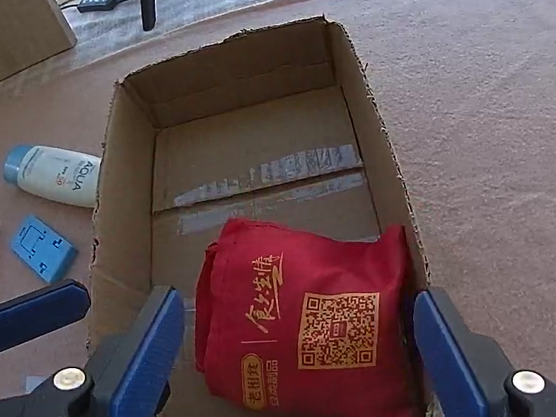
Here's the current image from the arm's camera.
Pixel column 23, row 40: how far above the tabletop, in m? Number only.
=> 0.036
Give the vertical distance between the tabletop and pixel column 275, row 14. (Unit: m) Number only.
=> 0.000
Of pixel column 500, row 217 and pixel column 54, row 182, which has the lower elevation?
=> pixel column 500, row 217
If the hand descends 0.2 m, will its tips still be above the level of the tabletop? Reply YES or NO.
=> NO
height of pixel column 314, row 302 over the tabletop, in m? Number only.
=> 0.056
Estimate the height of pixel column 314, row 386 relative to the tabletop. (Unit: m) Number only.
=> 0.047
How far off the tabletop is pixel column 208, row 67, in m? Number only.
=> 0.049
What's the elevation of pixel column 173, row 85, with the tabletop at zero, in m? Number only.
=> 0.044
